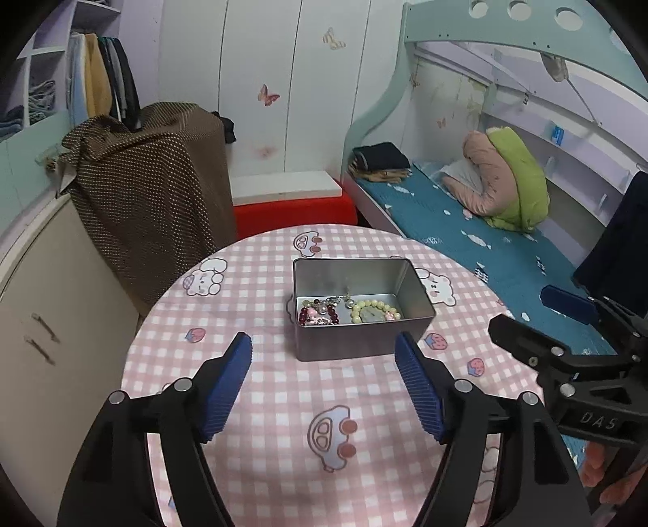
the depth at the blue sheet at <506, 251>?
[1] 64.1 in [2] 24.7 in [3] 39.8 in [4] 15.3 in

[3]

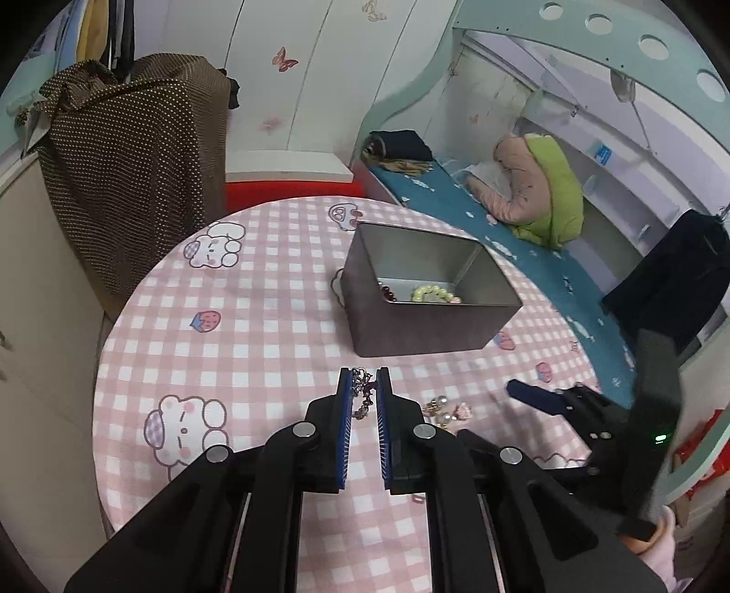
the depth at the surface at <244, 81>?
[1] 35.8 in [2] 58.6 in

[1]

